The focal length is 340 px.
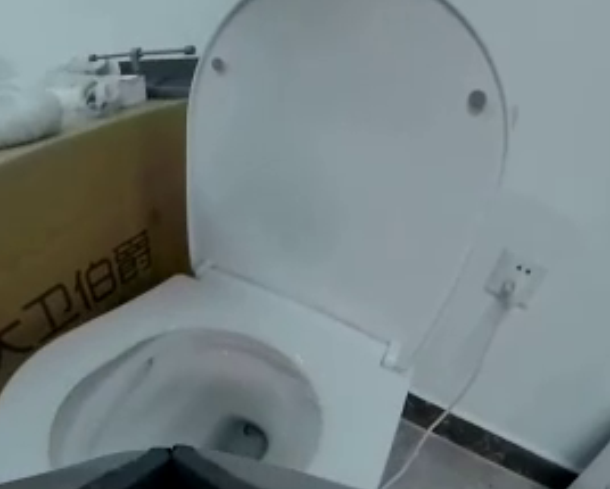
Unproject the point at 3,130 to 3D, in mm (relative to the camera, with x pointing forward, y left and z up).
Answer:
(328, 378, 169)

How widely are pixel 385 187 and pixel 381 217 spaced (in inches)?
1.32

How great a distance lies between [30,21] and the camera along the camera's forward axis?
707 millimetres

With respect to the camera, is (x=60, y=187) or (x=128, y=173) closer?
(x=60, y=187)

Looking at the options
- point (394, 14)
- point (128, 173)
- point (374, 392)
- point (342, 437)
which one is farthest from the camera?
point (128, 173)

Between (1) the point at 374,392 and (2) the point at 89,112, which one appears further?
(2) the point at 89,112

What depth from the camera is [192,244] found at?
50.2 cm

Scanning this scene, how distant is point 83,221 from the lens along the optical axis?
389 millimetres

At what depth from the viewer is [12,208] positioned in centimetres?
28.7

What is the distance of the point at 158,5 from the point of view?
1.957ft

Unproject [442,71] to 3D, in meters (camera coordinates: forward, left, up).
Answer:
(0.317, -0.132, 0.155)

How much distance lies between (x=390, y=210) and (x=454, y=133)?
3.99 inches

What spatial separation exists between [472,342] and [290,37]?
1.417 feet

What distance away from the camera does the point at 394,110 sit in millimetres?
348

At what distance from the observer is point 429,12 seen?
0.990 feet

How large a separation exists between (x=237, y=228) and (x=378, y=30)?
287 mm

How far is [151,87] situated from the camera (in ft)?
1.934

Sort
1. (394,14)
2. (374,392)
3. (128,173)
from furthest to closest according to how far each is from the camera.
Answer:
(128,173) > (374,392) > (394,14)

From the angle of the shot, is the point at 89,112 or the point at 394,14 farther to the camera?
the point at 89,112

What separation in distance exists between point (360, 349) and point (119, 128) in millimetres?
434

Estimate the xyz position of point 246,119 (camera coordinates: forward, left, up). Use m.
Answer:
(0.404, 0.062, 0.150)

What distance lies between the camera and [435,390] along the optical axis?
53.8 centimetres

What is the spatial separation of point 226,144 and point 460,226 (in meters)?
0.279
